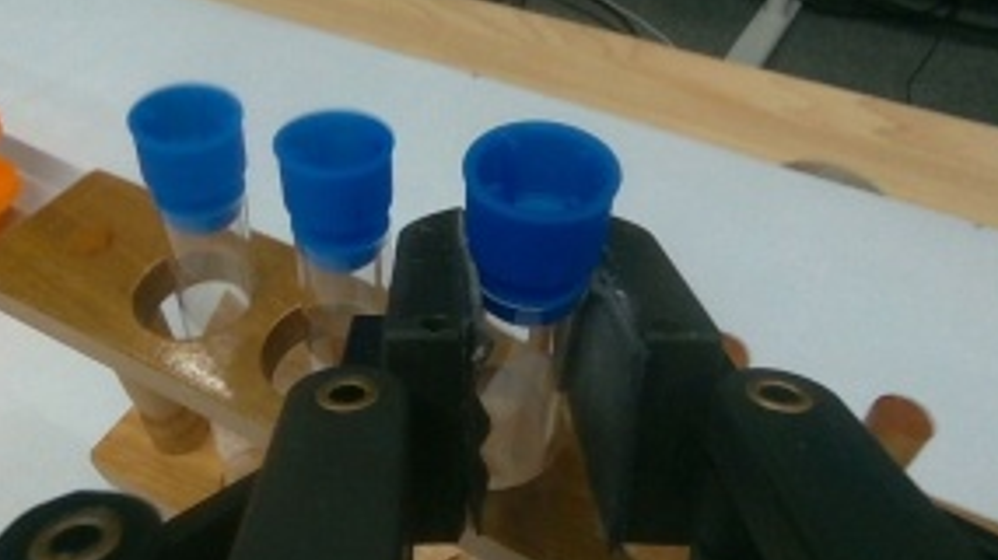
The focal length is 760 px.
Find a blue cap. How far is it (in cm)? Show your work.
Location: (541, 166)
Opposite edges: (541, 124), (541, 320)
Size in pixels = 320 - 124 = 196 px
True size ≈ 2.0 cm
Distance = focal length · true size / size in pixels = 760 · 2.0 / 196 = 7.8 cm
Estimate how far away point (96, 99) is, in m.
0.339
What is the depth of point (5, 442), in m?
0.215
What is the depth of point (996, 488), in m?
0.194
